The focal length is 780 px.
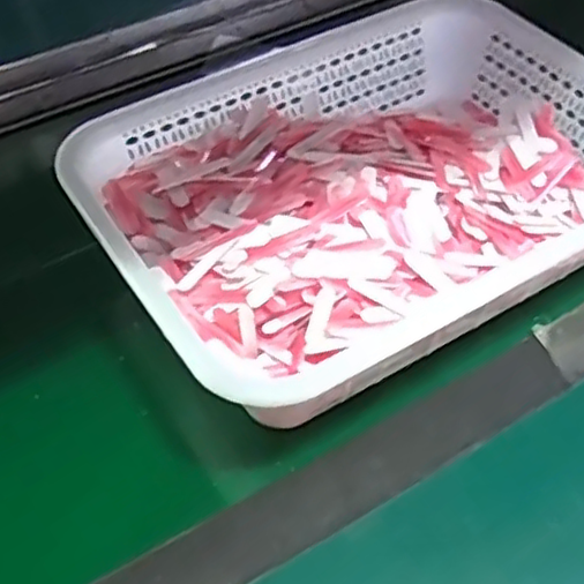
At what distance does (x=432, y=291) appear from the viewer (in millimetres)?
449

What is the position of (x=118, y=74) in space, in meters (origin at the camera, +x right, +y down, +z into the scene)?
(-0.153, -0.192, 0.706)

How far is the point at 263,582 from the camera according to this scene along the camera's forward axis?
0.38 meters

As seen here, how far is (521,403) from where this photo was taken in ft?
1.50

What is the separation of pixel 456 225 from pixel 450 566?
0.21 m

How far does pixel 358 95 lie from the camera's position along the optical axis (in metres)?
0.62

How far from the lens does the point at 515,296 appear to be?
48.3cm

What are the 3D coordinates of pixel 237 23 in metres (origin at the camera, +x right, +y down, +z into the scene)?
(-0.051, -0.252, 0.749)

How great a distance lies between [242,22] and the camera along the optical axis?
2.462ft

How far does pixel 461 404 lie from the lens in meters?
0.46

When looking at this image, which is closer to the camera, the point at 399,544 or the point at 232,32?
the point at 399,544

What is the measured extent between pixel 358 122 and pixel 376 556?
34.2 cm

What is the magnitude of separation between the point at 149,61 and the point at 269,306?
0.36 m

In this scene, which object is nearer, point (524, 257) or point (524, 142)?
point (524, 257)

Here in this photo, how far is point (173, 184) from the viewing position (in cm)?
52.1

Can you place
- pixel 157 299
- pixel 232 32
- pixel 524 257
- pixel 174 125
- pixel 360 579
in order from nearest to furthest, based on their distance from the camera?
pixel 360 579 < pixel 157 299 < pixel 524 257 < pixel 174 125 < pixel 232 32

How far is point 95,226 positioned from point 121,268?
0.127 feet

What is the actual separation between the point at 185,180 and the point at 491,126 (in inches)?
9.56

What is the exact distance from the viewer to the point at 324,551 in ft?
1.27

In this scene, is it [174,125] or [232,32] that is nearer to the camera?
[174,125]

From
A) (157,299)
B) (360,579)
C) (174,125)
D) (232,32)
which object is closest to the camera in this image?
(360,579)

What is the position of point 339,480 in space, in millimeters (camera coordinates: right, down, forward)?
(27, 105, 429)

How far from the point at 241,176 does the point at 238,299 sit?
9.4 cm
